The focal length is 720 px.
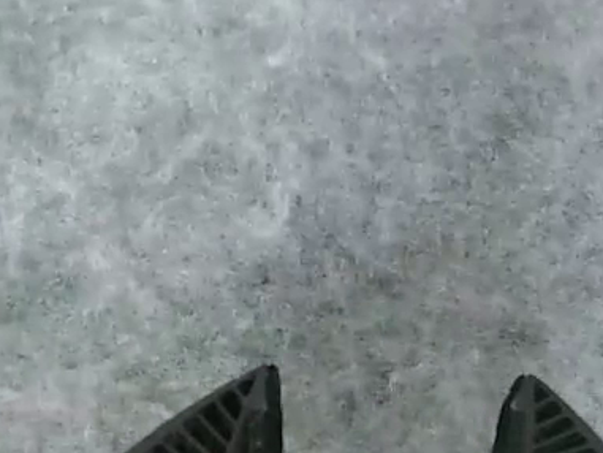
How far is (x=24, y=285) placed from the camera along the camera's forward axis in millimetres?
163

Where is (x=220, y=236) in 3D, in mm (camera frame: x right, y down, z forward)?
(-19, 2, 169)

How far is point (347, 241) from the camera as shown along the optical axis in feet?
0.564

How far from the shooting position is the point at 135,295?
0.165 metres

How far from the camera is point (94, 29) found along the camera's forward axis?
0.578 feet

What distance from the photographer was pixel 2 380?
6.26 inches

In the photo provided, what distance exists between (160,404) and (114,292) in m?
0.028

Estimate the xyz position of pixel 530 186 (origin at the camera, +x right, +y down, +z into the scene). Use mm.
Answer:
(57, -10, 180)

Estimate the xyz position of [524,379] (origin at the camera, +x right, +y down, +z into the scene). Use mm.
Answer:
(39, 27, 124)

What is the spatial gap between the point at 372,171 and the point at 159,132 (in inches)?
2.05

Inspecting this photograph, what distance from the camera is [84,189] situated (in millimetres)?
169

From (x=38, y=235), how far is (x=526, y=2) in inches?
5.27

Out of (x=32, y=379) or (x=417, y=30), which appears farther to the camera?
(x=417, y=30)

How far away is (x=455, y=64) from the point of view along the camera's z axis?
0.183 meters

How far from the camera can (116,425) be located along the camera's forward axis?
15.9 cm

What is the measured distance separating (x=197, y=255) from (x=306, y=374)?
0.123 ft

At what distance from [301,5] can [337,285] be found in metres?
0.070

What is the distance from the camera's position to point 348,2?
0.600 feet
